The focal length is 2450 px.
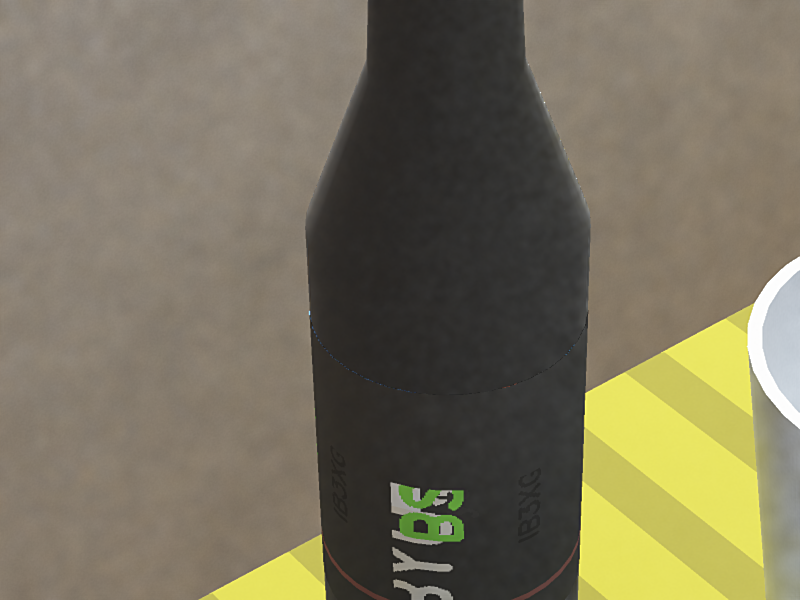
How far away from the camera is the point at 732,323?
0.705 m

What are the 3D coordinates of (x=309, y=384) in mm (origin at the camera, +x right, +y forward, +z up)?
(-37, 1010, -35)

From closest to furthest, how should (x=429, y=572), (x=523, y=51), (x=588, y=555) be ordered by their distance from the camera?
(x=523, y=51)
(x=429, y=572)
(x=588, y=555)

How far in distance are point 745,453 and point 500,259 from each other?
19.2 cm

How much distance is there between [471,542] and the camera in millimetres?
532

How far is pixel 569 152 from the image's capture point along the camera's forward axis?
1.040m

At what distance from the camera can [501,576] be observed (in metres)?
0.541

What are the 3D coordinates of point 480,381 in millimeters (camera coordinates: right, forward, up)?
(17, 504, -17)

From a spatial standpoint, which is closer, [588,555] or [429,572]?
[429,572]

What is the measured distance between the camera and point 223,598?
2.041 ft

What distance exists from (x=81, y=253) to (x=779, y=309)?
0.405 meters

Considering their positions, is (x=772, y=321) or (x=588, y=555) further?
(x=588, y=555)

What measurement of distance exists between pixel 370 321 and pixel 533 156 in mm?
48

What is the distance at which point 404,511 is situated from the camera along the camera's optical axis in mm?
528

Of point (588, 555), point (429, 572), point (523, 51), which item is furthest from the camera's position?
point (588, 555)

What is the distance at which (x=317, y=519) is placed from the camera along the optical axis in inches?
41.64

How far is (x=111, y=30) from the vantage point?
852mm

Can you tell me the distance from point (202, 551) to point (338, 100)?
20.7 cm

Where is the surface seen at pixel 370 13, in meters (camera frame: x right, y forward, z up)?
(-0.006, 0.479, 0.056)

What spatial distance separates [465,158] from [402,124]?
0.014 metres

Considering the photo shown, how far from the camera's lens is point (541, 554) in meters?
0.544

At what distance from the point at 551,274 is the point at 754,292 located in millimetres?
697
